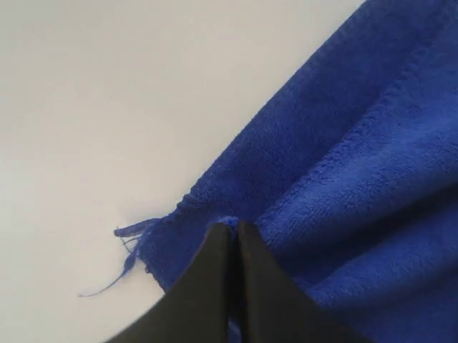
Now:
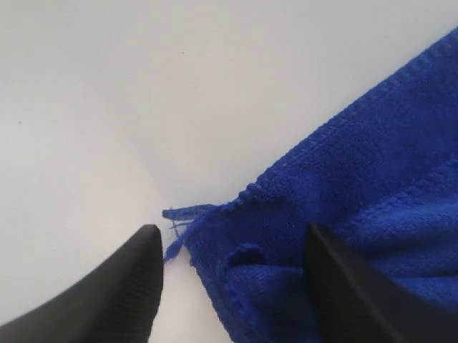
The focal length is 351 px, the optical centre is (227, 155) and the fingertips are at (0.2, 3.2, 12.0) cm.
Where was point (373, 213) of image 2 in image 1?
[287, 199]
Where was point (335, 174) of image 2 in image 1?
[254, 173]
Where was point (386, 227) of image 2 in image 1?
[300, 210]
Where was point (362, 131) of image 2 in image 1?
[266, 134]
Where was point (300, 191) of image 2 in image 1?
[227, 193]
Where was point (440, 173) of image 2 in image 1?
[337, 152]
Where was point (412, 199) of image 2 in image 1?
[318, 177]
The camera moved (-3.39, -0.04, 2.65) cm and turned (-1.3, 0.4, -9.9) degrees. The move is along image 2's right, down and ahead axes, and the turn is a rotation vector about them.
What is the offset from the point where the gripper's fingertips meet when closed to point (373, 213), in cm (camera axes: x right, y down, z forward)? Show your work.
Same point in image 1: (287, 199)
Lens distortion: small
Without the rotation = (287, 199) rotated by (1.3, -0.4, 9.9) degrees = (277, 200)
Disparity in x = 277 − 373 = -96 px
Pixels from centre = 277 − 227 = 50 px
Depth = (focal length × move right − pixels from centre × move ahead) / disparity = (351 × (-3.39) − 50 × 2.65) / (-96) = (-1189.89 − 132.5) / (-96) = -1322.39 / (-96) = 13.8 cm
Right of the camera = (x − centre x) × depth / focal length = (373 − 227) × 13.8 / 351 = 5.7 cm
Down from the camera = (y − centre y) × depth / focal length = (213 − 155) × 13.8 / 351 = 2.3 cm
Offset = (right, down, depth) − fingertips = (5.7, 2.3, 13.8) − (0.2, 3.2, 12.0) = (5.5, -0.9, 1.8) cm
Between the fingers? no
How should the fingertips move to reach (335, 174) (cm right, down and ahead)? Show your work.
Same point in image 1: (254, 173)
Lens distortion: small
Without the rotation = (254, 173) rotated by (1.3, -0.4, 9.9) degrees = (249, 169)
Disparity in x = 249 − 335 = -86 px
Pixels from centre = 249 − 227 = 22 px
Depth = (focal length × move right − pixels from centre × move ahead) / disparity = (351 × (-3.39) − 22 × 2.65) / (-86) = (-1189.89 − 58.3) / (-86) = -1248.19 / (-86) = 14.5 cm
Right of the camera = (x − centre x) × depth / focal length = (335 − 227) × 14.5 / 351 = 4.5 cm
Down from the camera = (y − centre y) × depth / focal length = (174 − 155) × 14.5 / 351 = 0.8 cm
Offset = (right, down, depth) − fingertips = (4.5, 0.8, 14.5) − (0.2, 3.2, 12.0) = (4.3, -2.4, 2.5) cm
Between the fingers? no
